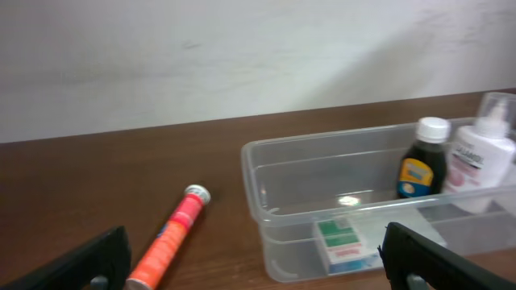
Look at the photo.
[request] Which way should the gripper drift, right or left, to bump into the dark bottle seen at (422, 173)?
[reply] right
[request] Measuring x from the photo's centre, increasing to the right, is the dark bottle seen at (422, 173)'s horizontal error positive or negative?
[reply] positive
